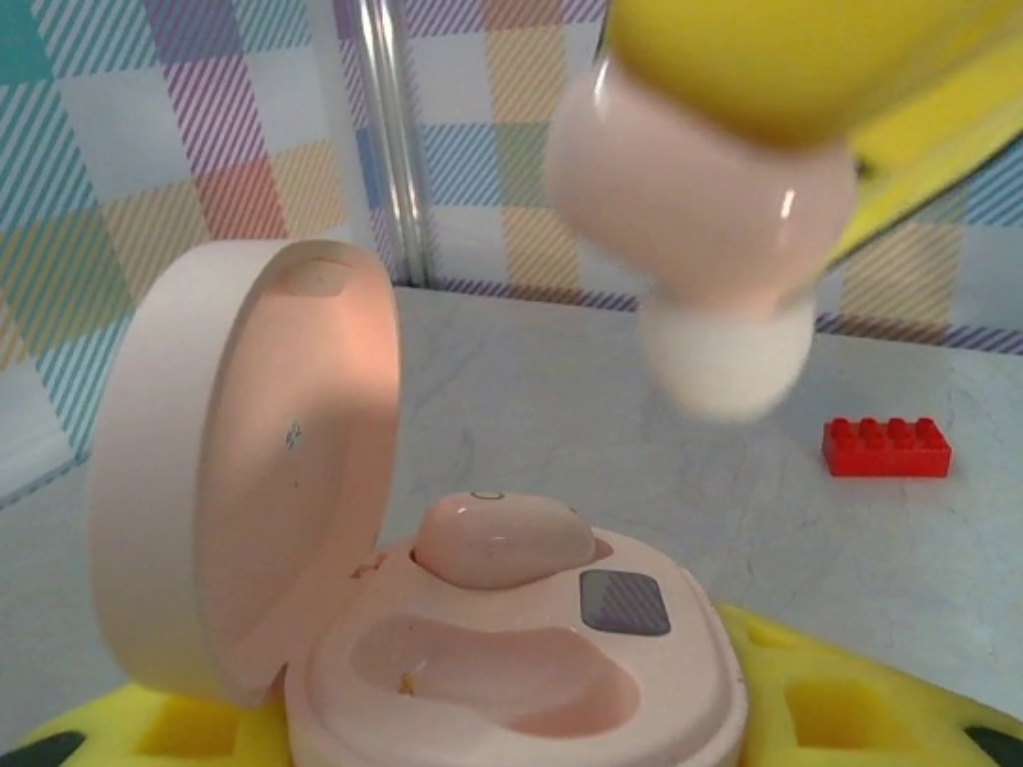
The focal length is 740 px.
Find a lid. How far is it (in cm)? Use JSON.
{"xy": [243, 455], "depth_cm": 6.2}
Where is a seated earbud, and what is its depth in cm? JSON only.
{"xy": [481, 539], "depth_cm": 7.4}
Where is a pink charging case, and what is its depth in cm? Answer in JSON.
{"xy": [577, 692], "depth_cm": 5.8}
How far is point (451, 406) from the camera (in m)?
0.563
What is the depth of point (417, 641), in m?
0.063
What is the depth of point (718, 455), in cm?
47.0
